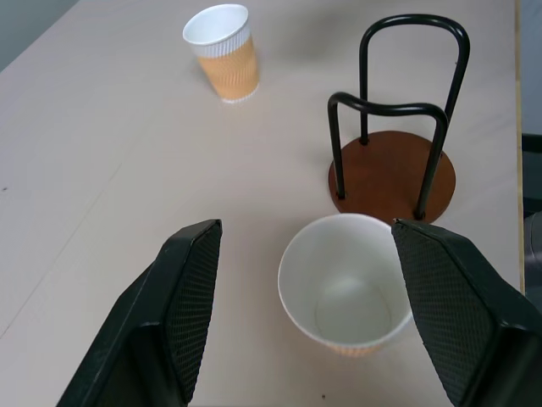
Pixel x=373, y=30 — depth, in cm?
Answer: Around 21.9 centimetres.
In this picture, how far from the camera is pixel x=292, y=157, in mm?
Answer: Around 338 millimetres.
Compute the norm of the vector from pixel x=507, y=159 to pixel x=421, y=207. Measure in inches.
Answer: Around 4.1 inches.
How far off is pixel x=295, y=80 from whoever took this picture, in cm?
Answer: Around 40.0 centimetres.
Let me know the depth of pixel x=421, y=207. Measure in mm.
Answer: Around 247 millimetres.
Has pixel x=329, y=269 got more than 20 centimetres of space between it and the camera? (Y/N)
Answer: Y.
